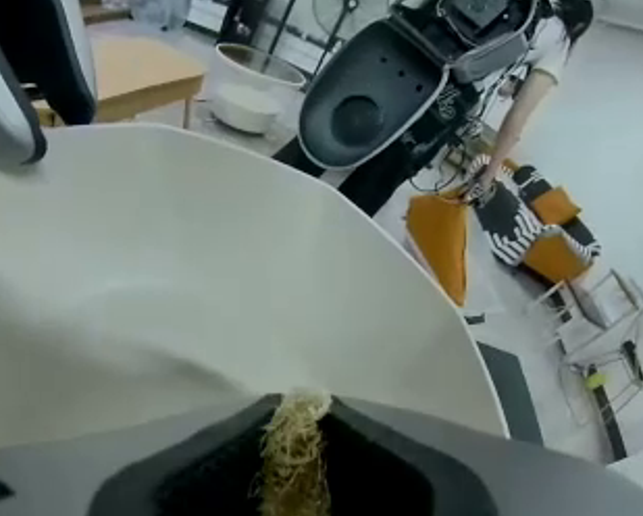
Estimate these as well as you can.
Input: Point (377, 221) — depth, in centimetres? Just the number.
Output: 200.9
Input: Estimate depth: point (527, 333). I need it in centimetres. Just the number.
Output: 198.6
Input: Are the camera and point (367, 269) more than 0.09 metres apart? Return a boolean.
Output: True
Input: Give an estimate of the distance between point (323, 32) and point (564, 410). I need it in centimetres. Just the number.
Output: 444.8
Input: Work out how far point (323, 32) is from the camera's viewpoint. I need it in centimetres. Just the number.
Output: 340.8
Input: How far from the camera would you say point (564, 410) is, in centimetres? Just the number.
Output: 161.0
